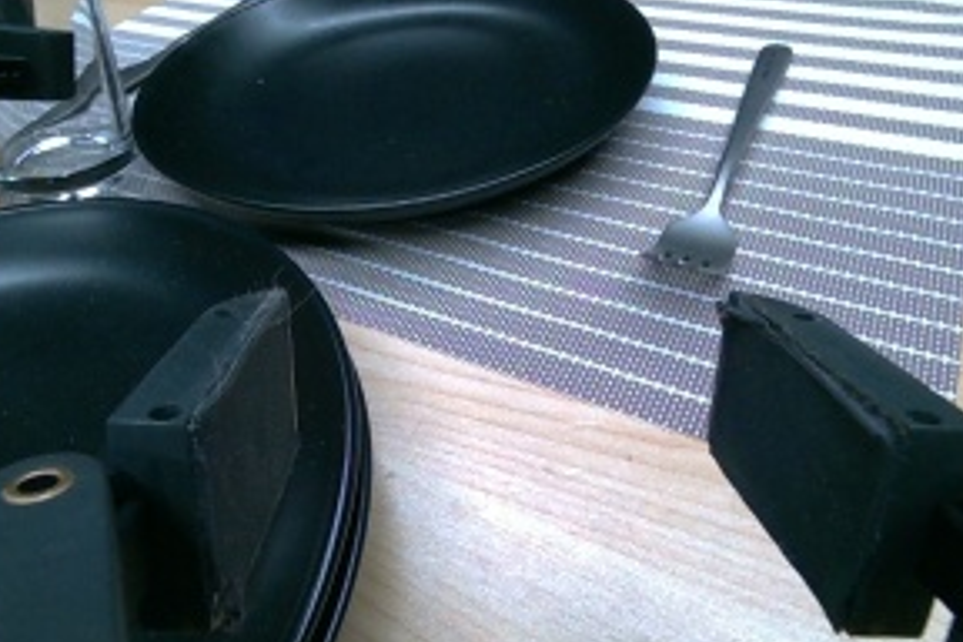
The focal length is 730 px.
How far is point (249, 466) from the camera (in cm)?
8.4
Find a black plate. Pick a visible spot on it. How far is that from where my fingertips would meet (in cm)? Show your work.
Where the fingertips would meet: pixel (500, 373), depth ≈ 11.2 cm
Black plate: pixel (406, 88), depth ≈ 31.6 cm
Ahead = object depth − fingertip depth = 31.6 − 11.2 = 20.4 cm
Right of the fingertips ≈ -2.4 cm
Down from the fingertips ≈ -10.9 cm
Total distance = √(ahead² + right² + down²) = √(20.4² + (-2.4)² + (-10.9)²) = 23.3 cm
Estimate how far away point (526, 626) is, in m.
0.156
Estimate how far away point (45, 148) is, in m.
0.265
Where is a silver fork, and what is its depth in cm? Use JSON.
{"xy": [697, 242], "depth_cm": 23.1}
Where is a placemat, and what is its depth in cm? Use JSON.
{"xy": [516, 282], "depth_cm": 23.2}
